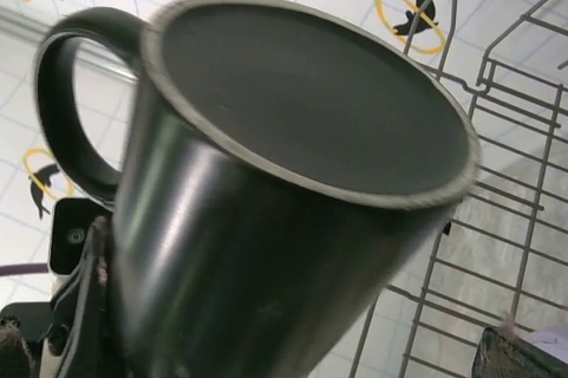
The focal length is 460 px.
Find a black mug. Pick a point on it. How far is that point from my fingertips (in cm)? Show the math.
Where the fingertips would meet: at (250, 356), depth ~ 9.5 cm
Black mug: at (298, 156), depth ~ 8.1 cm
Ahead = object depth - fingertip depth = 8.1 - 9.5 = -1.4 cm
Right of the fingertips ~ 0.8 cm
Down from the fingertips ~ -4.0 cm
Total distance = sqrt(ahead**2 + right**2 + down**2) = sqrt((-1.4)**2 + 0.8**2 + (-4.0)**2) = 4.3 cm
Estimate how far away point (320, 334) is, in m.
0.108
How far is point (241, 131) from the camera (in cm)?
8.1
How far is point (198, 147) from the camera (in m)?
0.078
